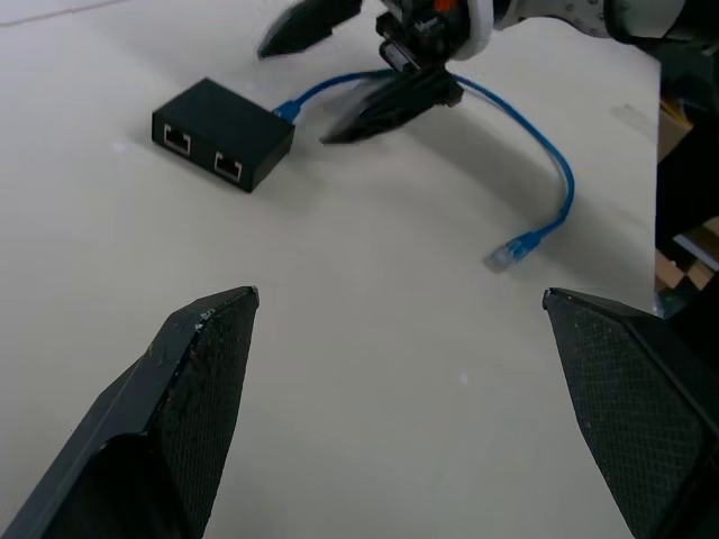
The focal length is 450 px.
Tell me if point x=654, y=347 is farther away than point x=643, y=289. Reply YES or NO.
NO
What's the z-distance of point x=652, y=414 from the camera? Answer in inches.
2.5
Which of point x=182, y=438 and point x=388, y=48 is the camera farther from?
point x=388, y=48
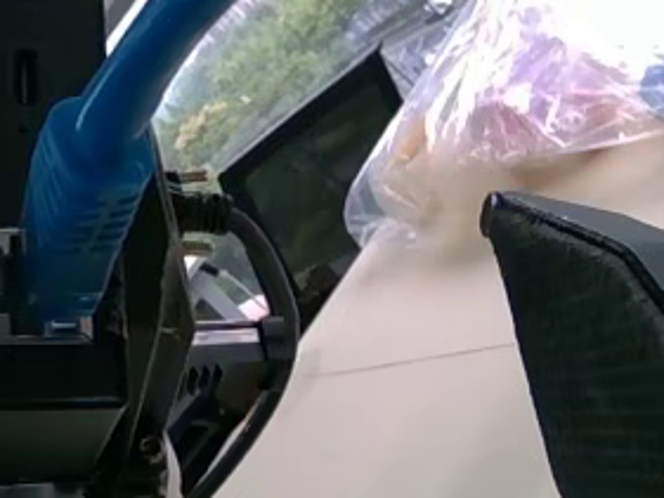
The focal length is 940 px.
Tell me if point x=69, y=258 is farther away than point x=38, y=1. Reply YES or NO.
NO
What's the z-distance of point x=258, y=385 from the camera? Answer in inches.
8.3
Which of point x=535, y=274 and point x=90, y=435 is the camera farther from?
point x=90, y=435
